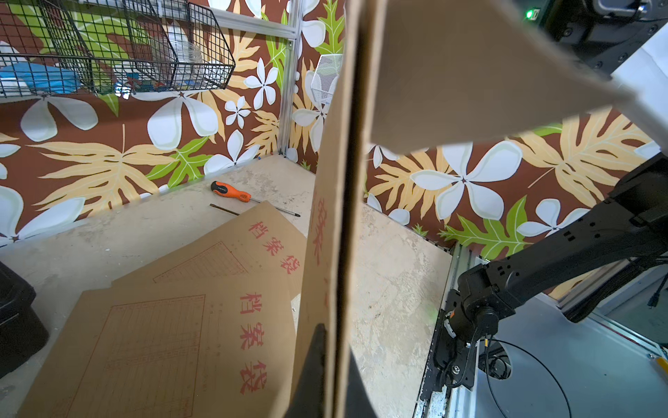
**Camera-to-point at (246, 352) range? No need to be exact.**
~37 cm

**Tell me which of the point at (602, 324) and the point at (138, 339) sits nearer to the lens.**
the point at (138, 339)

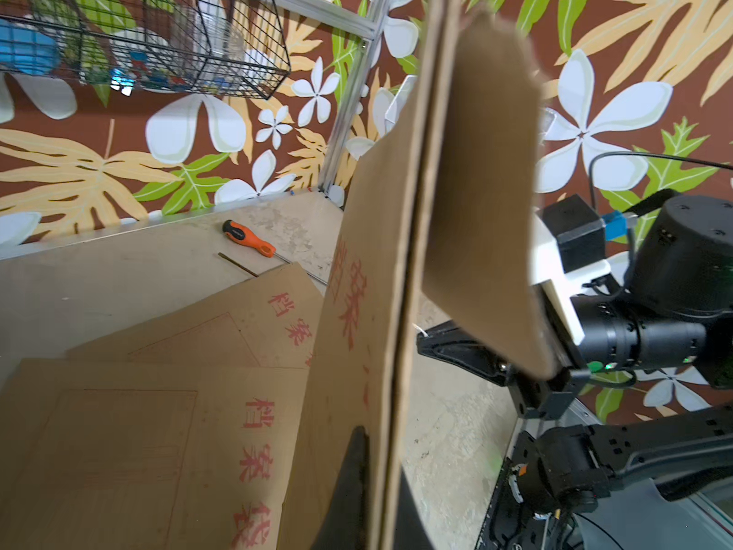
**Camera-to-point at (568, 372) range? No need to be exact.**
~20 cm

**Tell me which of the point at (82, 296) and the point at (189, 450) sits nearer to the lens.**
the point at (189, 450)

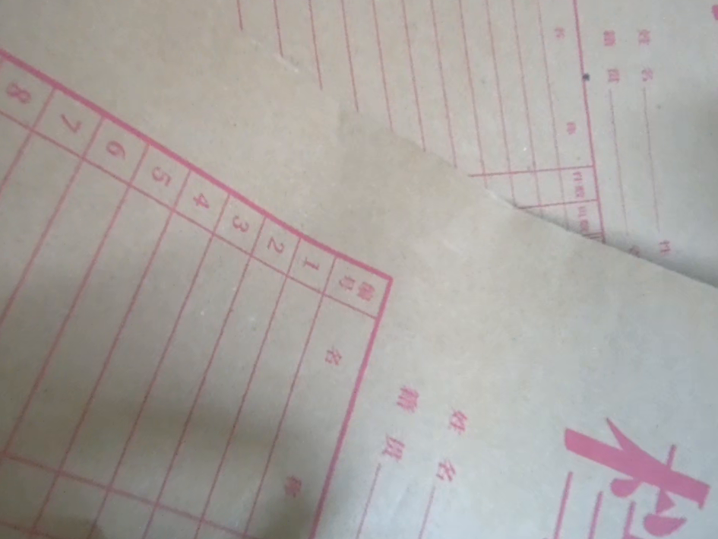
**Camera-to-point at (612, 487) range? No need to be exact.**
~15 cm

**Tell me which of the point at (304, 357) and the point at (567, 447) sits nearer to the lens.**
the point at (304, 357)

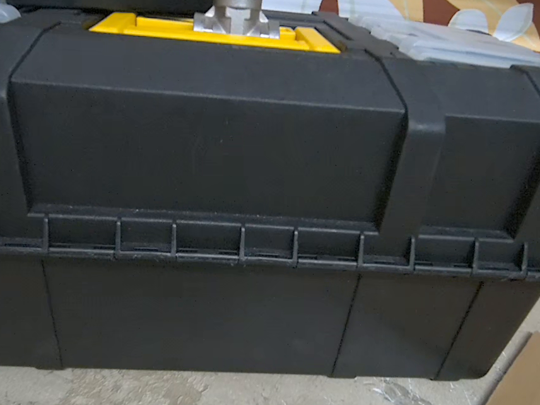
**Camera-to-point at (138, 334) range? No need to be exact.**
~23 cm

